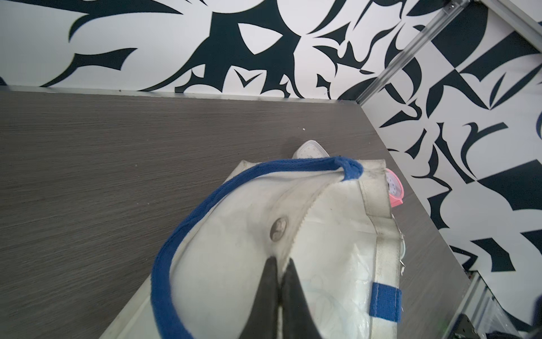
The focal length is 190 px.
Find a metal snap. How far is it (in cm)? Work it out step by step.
Position in the image: (278, 230)
Endpoints: (273, 241), (283, 217)
Apparent span = √((283 − 273)² + (241 − 217)²) = 26 px
Physical span ≈ 1.3 cm
Depth = focal length × physical span ÷ apparent span = 190 × 1.3 ÷ 26 = 9.5 cm
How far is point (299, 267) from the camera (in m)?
0.166
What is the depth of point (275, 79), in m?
0.587
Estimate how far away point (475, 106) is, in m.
0.596
